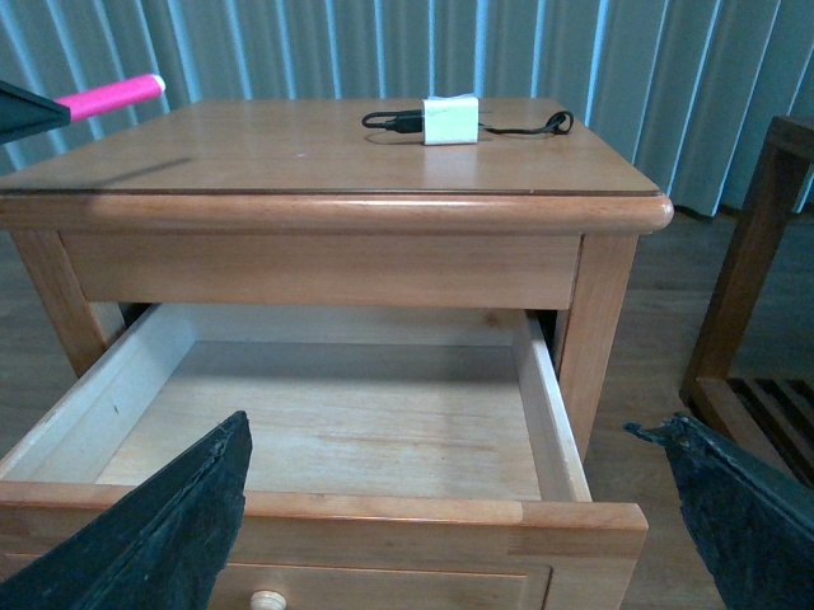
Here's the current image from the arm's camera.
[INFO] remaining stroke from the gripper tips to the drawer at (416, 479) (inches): 7.4
